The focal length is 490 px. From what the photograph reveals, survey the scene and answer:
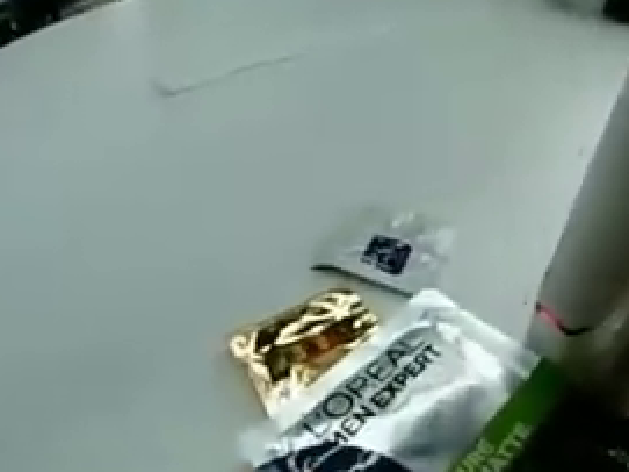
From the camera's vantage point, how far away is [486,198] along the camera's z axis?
296 mm

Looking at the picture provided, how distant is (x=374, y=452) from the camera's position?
0.168m

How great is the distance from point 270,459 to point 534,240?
7.48 inches

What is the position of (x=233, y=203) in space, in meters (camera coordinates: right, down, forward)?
(-0.050, -0.020, 0.299)

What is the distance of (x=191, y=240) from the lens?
275 millimetres

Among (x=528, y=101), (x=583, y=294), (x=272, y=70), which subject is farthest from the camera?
(x=272, y=70)

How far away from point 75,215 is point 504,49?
499 mm

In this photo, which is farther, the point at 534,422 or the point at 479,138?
the point at 479,138

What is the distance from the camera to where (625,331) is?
6.19 inches

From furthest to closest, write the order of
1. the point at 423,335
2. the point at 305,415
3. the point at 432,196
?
the point at 432,196, the point at 423,335, the point at 305,415

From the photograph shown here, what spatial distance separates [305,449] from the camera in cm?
17.2

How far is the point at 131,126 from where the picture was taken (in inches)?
15.53

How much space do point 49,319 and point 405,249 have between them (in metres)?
0.198

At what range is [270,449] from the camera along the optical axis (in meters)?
0.174

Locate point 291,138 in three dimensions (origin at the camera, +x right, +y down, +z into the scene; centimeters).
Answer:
(-1.9, -7.1, 35.9)

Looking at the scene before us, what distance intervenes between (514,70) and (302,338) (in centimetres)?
41.6

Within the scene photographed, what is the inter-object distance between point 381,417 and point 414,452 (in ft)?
0.063

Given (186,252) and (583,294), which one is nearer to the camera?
(583,294)

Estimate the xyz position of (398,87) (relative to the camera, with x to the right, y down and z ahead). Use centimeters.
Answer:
(7.0, -13.6, 43.2)

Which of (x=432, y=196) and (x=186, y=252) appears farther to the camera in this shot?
(x=432, y=196)

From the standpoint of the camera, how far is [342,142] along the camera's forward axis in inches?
13.80

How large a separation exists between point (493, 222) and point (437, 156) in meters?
0.077

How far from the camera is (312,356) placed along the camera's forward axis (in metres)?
0.206
